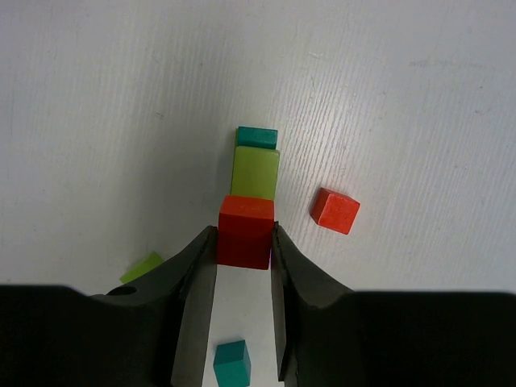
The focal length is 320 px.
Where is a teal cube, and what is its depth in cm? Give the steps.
Position in the image: (256, 137)
Opposite edges: (236, 135), (276, 139)
Apparent size = sqrt((276 - 236)^2 + (139 - 135)^2) = 40 px
Actual size: about 2.5 cm
Distance from the camera = focal length * actual size / apparent size = 320 * 2.5 / 40 = 20.0 cm
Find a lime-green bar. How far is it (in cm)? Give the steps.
Position in the image: (255, 164)
Opposite edges: (233, 170), (276, 175)
Apparent size = sqrt((276 - 233)^2 + (175 - 170)^2) = 43 px
Actual size: about 2.5 cm
Distance from the camera = focal length * actual size / apparent size = 320 * 2.5 / 43 = 18.6 cm
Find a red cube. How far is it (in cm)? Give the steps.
Position in the image: (246, 218)
Opposite edges: (241, 266), (249, 198)
Apparent size = sqrt((249 - 241)^2 + (266 - 198)^2) = 68 px
Actual size: about 3.2 cm
Distance from the camera = focal length * actual size / apparent size = 320 * 3.2 / 68 = 15.1 cm
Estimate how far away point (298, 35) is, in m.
0.228
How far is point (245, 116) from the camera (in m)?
0.238
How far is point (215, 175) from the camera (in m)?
0.246
